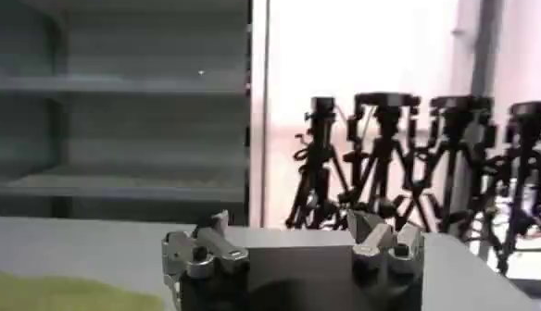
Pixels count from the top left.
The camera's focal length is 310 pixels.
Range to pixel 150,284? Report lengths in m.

0.41m.

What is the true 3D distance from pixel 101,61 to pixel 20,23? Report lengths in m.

0.29m.

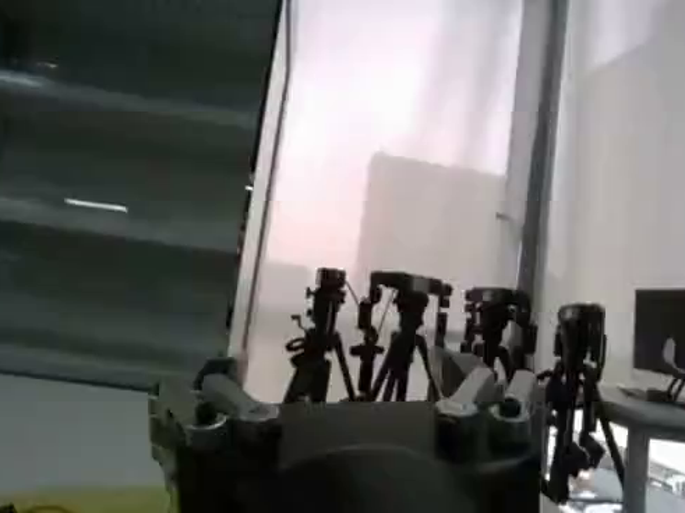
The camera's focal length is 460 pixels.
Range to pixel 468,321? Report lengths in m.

1.58m.

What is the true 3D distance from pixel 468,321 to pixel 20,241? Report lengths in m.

1.50m.

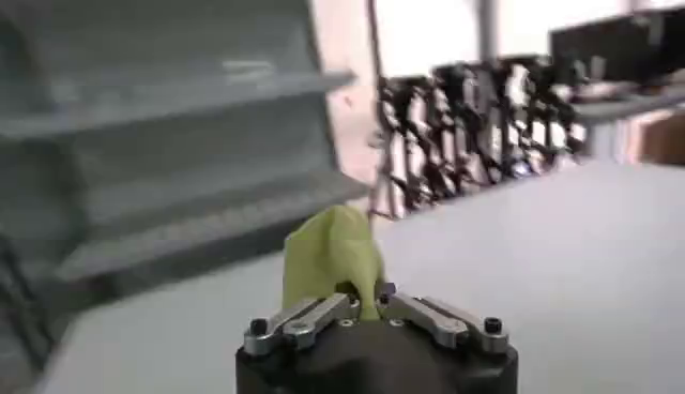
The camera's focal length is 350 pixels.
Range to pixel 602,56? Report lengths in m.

1.88m.

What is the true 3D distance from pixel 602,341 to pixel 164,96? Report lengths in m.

1.35m.

